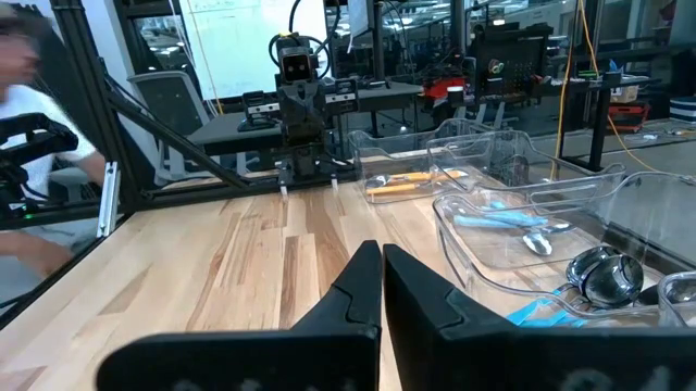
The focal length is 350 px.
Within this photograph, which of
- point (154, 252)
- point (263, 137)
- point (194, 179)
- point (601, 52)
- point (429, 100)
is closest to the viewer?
point (154, 252)

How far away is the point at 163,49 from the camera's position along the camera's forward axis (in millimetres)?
3311

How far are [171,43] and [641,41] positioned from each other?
190.08 inches

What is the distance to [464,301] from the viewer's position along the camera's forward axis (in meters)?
0.07

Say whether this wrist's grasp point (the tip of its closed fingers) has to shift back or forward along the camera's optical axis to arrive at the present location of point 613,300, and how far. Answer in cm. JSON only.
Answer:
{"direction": "forward", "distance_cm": 21.5}

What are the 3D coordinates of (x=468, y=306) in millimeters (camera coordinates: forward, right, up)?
(66, 21, -21)

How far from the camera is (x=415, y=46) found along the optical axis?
359.3 cm

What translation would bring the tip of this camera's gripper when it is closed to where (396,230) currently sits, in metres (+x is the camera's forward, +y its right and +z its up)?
(0.421, 0.052, -0.037)

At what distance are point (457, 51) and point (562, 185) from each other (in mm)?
3339

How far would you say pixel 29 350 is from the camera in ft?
1.17

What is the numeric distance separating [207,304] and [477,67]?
7.356 ft

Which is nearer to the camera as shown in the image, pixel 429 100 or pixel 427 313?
pixel 427 313

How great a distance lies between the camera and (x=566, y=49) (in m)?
2.44

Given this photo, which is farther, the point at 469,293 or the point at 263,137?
the point at 263,137

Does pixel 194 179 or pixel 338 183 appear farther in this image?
pixel 194 179

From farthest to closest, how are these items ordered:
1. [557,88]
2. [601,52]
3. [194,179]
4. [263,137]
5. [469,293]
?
[601,52] → [557,88] → [263,137] → [194,179] → [469,293]

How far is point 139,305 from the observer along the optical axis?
0.41 meters

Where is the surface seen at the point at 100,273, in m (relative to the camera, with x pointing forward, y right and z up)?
(0.492, -0.361, -0.112)

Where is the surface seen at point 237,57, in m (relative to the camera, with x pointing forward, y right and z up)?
(2.978, -1.003, 1.172)

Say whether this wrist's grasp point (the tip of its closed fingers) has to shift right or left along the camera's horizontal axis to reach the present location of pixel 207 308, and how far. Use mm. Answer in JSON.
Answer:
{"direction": "left", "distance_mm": 179}

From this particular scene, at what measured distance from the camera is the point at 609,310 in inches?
12.86

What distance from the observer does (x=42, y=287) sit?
47.0cm

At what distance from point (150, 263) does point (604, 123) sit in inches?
135.93

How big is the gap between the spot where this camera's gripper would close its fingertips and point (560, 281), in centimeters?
35.5

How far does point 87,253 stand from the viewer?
55.5 cm

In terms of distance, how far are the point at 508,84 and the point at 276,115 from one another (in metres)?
2.08

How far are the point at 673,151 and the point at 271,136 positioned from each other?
394.1cm
